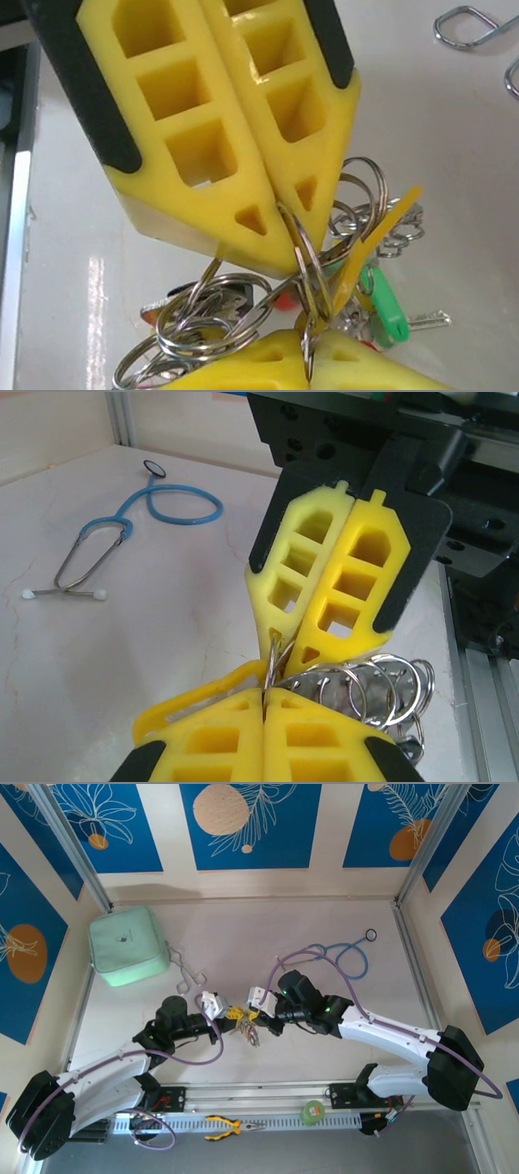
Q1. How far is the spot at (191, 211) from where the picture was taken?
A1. 8.0 centimeters

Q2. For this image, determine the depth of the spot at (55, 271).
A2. 26.8 centimeters

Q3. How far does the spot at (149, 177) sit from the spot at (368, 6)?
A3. 32.6 centimeters

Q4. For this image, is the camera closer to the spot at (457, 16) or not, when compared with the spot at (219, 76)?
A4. no

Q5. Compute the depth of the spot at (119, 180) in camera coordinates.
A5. 7.7 centimeters

